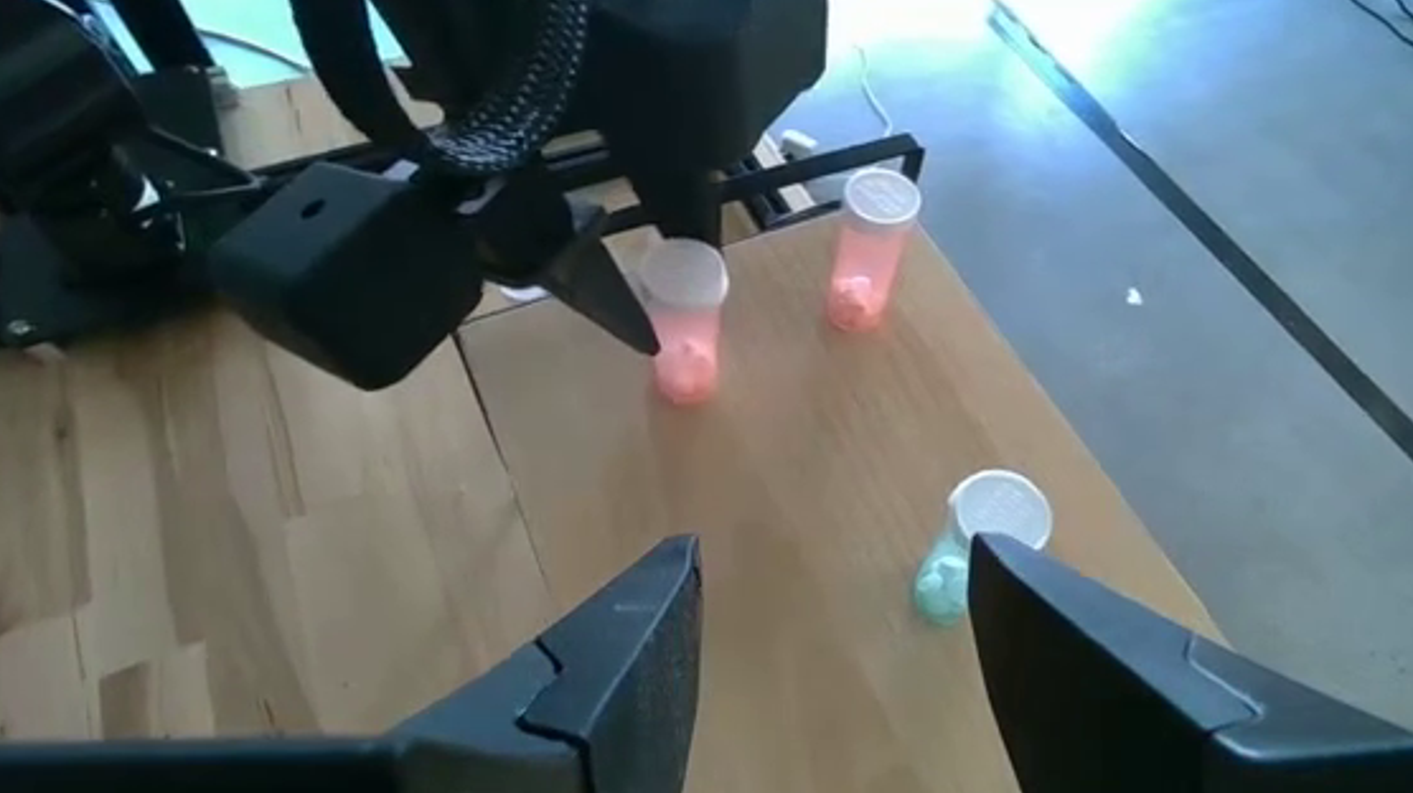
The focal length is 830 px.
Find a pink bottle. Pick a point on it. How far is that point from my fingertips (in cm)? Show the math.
Where the fingertips would meet: at (851, 564), depth: about 10.9 cm
Pink bottle: at (883, 194), depth: about 28.6 cm
Forward = object depth - fingertip depth = 28.6 - 10.9 = 17.7 cm
Right of the fingertips: about 2.8 cm
Down from the fingertips: about -9.8 cm
Distance = sqrt(forward^2 + right^2 + down^2) = sqrt(17.7^2 + 2.8^2 + (-9.8)^2) = 20.4 cm
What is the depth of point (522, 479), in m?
0.283
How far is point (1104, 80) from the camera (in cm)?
207.5
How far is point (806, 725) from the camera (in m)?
0.251
